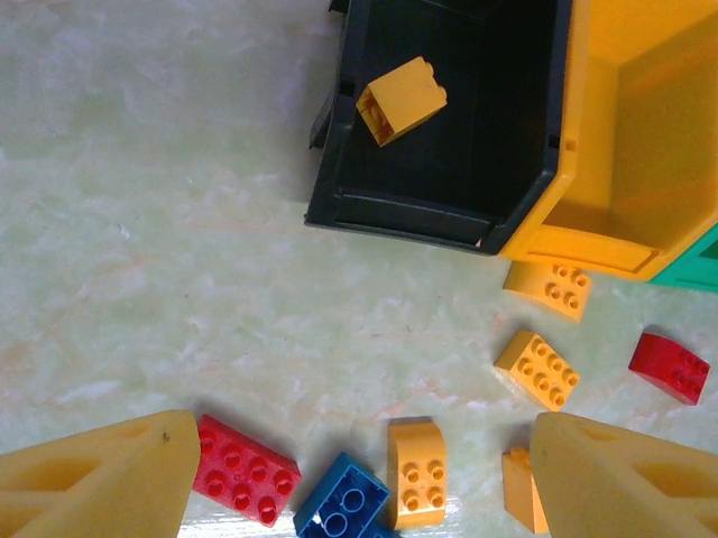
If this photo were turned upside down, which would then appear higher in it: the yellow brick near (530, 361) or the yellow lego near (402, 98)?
the yellow brick
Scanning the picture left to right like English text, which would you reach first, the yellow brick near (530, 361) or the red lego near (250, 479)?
the red lego
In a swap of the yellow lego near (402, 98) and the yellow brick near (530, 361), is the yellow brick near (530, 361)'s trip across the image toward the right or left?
left
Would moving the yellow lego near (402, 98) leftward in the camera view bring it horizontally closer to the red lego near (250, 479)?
yes
